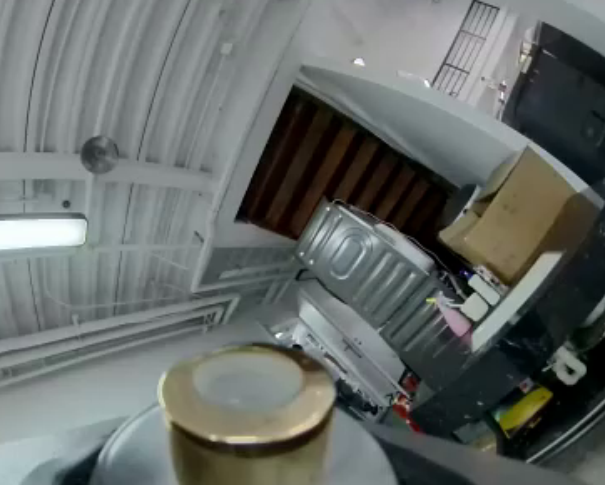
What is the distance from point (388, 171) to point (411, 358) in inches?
74.12

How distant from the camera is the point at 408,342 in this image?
1490 millimetres

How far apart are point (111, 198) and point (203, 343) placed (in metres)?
1.808

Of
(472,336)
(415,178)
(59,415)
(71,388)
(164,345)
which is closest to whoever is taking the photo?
(472,336)

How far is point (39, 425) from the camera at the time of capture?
0.884 metres

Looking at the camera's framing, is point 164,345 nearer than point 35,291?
No

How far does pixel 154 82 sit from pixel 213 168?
0.809m

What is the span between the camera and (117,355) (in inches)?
70.33

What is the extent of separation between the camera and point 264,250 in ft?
10.506

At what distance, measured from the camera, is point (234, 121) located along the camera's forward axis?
1841mm

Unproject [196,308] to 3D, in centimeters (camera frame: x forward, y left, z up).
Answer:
(244.6, 112.1, -68.5)

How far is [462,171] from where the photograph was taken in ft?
7.248

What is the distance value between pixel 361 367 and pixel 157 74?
4.289 m

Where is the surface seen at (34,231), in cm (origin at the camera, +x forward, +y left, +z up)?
(92.5, 143.6, 14.6)

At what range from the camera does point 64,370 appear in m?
1.356

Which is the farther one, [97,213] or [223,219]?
[223,219]

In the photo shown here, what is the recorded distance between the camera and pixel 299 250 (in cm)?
191.9
